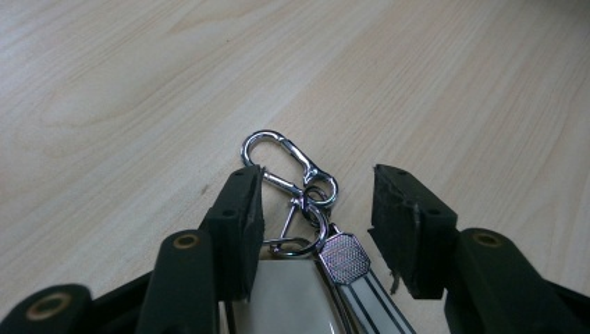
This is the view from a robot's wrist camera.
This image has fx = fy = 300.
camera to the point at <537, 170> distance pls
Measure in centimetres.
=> 14.2 cm
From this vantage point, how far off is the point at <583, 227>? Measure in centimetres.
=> 13.5 cm
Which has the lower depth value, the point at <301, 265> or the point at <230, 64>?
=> the point at <301, 265>
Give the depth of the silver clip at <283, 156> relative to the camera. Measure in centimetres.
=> 13.0 cm
